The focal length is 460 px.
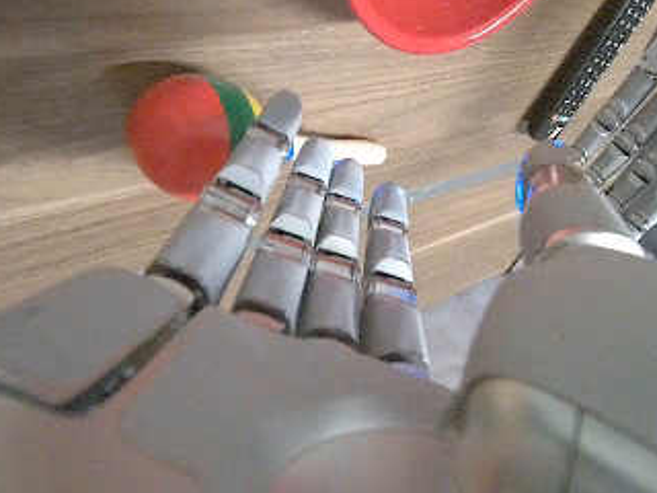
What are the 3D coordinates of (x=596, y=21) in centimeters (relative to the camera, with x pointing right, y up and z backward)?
(22.8, 17.6, -36.8)

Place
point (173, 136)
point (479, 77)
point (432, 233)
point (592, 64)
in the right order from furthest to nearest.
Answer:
point (432, 233), point (592, 64), point (479, 77), point (173, 136)

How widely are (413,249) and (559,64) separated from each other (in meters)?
0.222

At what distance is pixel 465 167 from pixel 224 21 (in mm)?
285

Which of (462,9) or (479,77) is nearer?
(462,9)

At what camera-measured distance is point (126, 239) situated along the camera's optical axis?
290mm

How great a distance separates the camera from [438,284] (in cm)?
62.5

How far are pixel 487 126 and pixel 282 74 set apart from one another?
22.3 cm

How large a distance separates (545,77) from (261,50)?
0.914ft

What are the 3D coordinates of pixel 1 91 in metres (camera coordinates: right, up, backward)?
(-0.135, 0.060, -0.199)

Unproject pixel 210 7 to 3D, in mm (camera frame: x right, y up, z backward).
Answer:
(-54, 102, -214)

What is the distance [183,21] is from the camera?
0.696 ft

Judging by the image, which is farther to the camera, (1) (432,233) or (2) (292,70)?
(1) (432,233)

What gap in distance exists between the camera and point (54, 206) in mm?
249

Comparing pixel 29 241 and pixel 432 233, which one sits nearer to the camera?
pixel 29 241

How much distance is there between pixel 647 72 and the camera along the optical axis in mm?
286

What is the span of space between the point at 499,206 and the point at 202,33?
429 mm

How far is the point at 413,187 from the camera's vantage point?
1.363ft

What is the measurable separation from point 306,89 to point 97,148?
0.117 meters

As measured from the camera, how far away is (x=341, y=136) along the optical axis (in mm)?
317

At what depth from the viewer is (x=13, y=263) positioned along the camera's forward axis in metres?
0.264

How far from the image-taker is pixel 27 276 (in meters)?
0.275

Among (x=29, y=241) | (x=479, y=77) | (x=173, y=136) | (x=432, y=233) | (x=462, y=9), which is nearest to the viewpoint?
(x=173, y=136)
